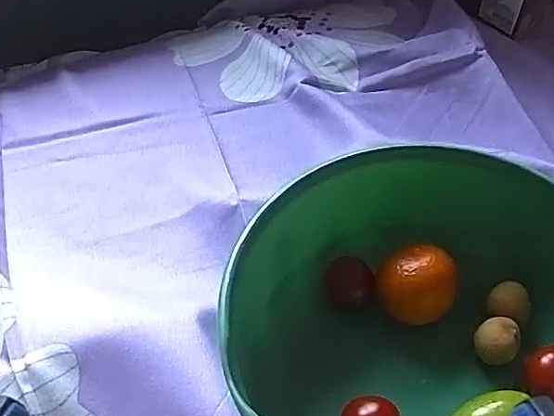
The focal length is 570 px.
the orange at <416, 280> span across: 4.2 cm
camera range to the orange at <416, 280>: 28.3 cm
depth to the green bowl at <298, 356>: 29.3 cm
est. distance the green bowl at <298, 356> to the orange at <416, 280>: 7.2 cm
